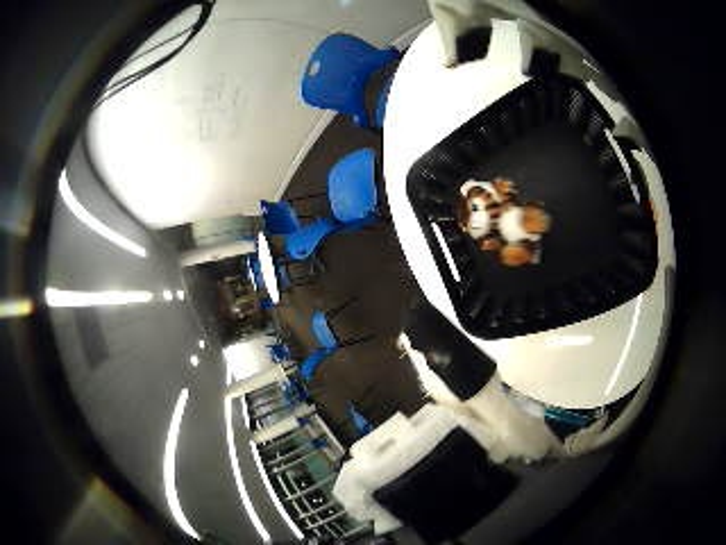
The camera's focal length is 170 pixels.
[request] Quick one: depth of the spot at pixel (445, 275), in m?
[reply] 0.253 m.
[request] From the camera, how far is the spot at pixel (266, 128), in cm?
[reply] 148.9 cm.
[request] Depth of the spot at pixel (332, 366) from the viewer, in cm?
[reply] 300.4 cm.
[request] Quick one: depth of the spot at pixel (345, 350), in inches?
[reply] 97.1 in.
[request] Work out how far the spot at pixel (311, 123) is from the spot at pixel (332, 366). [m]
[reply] 3.907 m.
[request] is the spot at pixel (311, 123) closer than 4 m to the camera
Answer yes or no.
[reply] Yes.
